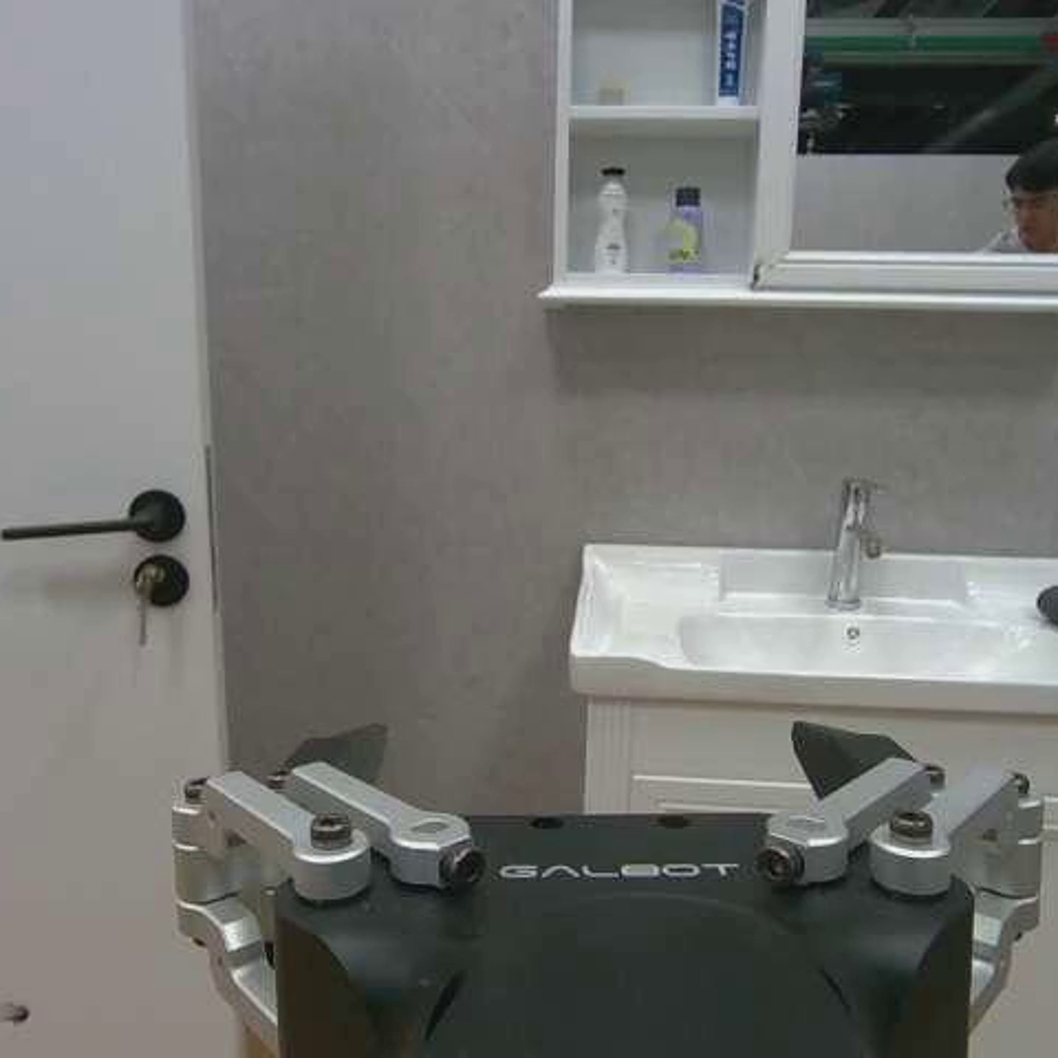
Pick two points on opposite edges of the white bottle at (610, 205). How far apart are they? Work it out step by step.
Real size ~ 14.5 cm
Opposite edges: (610, 168), (610, 272)
Apparent size = 272 - 168 = 104 px
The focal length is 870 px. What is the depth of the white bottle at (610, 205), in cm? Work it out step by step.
Distance from the camera = focal length * real size / apparent size = 870 * 14.5 / 104 = 121.3 cm
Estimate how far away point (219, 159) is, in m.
1.324
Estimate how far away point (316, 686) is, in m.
1.491
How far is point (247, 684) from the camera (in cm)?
149.9
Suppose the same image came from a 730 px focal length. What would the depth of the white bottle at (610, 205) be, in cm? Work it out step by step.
Distance from the camera = focal length * real size / apparent size = 730 * 14.5 / 104 = 101.8 cm
